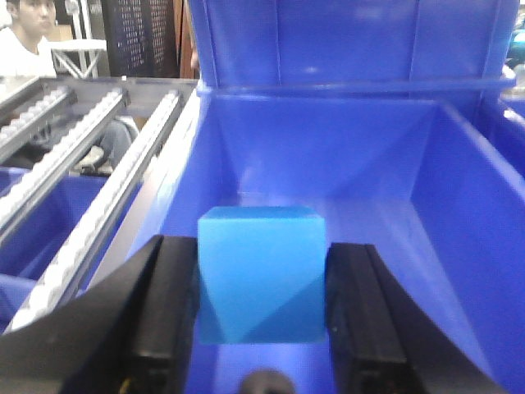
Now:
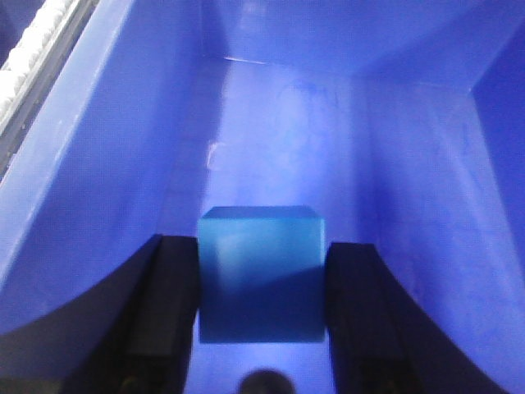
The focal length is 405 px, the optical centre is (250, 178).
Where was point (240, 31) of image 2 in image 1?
[246, 174]
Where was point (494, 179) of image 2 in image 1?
[433, 251]
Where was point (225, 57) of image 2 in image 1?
[237, 191]
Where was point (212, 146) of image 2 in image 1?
hidden
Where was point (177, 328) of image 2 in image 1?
on the gripper
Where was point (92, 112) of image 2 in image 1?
[174, 197]
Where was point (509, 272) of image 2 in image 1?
[452, 308]
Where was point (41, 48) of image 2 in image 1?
[111, 199]
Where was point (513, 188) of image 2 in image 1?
[444, 253]
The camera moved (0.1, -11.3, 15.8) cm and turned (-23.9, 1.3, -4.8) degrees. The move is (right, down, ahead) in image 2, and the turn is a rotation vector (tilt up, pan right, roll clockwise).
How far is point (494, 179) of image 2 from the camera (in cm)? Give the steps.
Match in image 1: (433, 251)
Lens distortion: small
With the camera's turn undone = (433, 251) rotated by (23.9, -1.3, 4.8) degrees = (423, 95)
Disparity in y = 95 - 179 = -84 px
Pixels from centre = 95 - 178 = -83 px
Depth = (focal length * move down - pixels from centre * move ahead) / disparity = (405 * (-11.3) - (-83) * 15.8) / (-84) = (-4576.5 - (-1311.4)) / (-84) = -3265.1 / (-84) = 38.9 cm
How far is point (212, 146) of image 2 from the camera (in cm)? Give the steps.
Match in image 1: hidden, so can't triangulate
Depth by eye ≈ 38.6 cm
